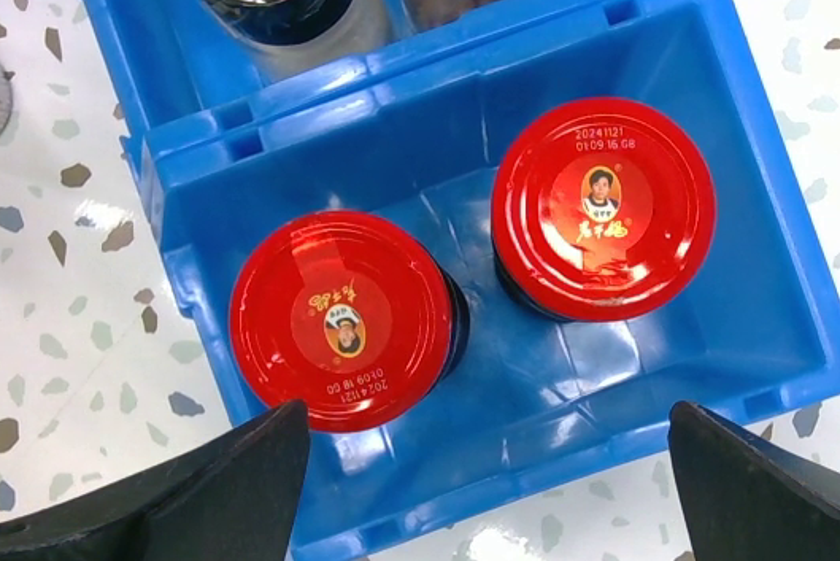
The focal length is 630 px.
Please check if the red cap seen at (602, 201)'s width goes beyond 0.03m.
Yes.
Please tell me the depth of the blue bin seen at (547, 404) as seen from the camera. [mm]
About 316mm.
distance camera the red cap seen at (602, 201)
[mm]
About 180mm.
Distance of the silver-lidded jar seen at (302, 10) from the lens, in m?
About 0.214m.
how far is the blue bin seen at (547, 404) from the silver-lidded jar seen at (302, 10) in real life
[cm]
About 20.1cm.
